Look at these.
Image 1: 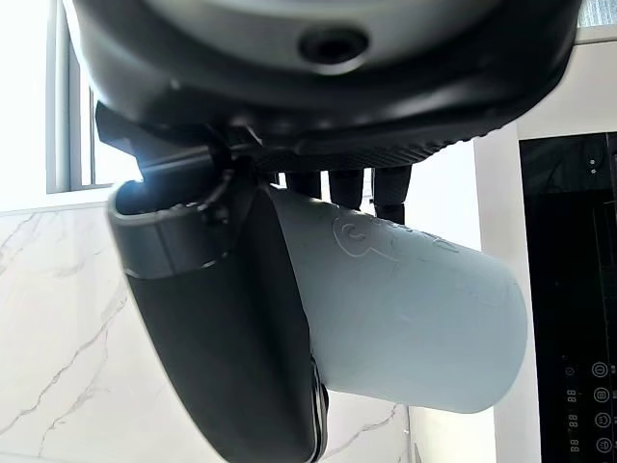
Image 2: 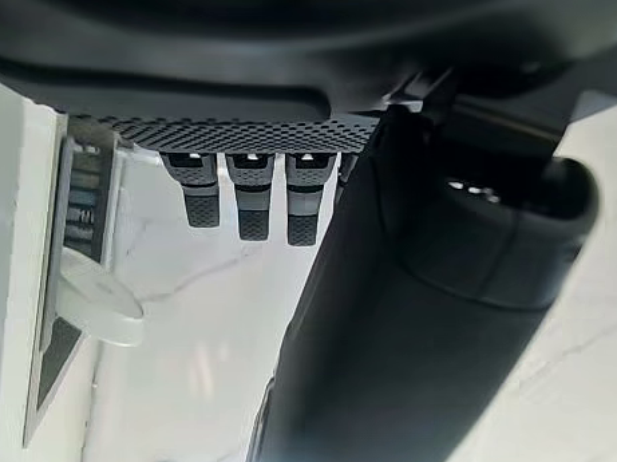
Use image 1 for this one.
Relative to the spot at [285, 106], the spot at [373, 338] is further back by 4.4 centimetres.
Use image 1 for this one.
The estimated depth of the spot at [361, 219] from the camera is 10.6 centimetres.
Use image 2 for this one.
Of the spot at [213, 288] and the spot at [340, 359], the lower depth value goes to the spot at [340, 359].
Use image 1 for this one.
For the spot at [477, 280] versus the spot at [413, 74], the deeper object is the spot at [477, 280].
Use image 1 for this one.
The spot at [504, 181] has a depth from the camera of 25.1 centimetres.
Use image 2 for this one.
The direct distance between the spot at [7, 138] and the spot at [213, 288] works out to 60.0 centimetres.
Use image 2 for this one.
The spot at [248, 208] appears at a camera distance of 19.0 centimetres.
